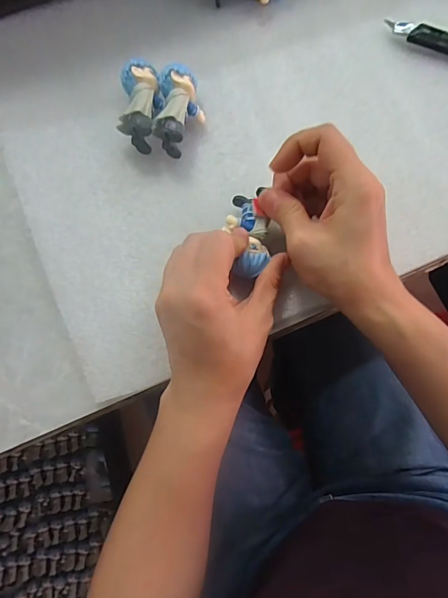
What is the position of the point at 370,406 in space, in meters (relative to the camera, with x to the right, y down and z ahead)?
(0.163, 0.120, 0.421)

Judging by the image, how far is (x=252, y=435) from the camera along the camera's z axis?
1.444 ft

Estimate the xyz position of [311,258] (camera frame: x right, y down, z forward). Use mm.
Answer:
(53, -23, 241)

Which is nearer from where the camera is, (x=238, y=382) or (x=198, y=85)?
(x=238, y=382)

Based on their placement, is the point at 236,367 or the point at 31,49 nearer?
the point at 236,367

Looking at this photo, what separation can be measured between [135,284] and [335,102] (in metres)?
0.216

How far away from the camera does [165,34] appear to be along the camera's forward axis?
1.182 ft

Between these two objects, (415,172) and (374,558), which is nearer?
(374,558)

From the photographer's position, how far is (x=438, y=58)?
0.338 m

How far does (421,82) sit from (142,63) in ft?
0.716

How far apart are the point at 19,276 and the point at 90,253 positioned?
0.180 feet

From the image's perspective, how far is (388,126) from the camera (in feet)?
1.071

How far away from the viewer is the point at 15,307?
30.6 cm

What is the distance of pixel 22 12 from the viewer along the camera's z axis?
369mm

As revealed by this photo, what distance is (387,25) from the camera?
0.347m

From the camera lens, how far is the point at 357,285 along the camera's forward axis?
0.234m

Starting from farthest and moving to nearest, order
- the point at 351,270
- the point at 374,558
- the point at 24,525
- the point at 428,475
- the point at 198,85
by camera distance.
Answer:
the point at 24,525 > the point at 428,475 > the point at 198,85 > the point at 374,558 > the point at 351,270

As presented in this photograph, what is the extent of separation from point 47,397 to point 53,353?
0.100 ft

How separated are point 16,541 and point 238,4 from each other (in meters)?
1.070

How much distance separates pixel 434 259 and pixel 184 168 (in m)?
0.201

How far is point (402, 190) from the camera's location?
0.309 metres

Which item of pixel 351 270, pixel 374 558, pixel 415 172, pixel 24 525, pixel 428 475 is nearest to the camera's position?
pixel 351 270

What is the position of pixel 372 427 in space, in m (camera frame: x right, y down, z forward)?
(0.165, 0.142, 0.416)
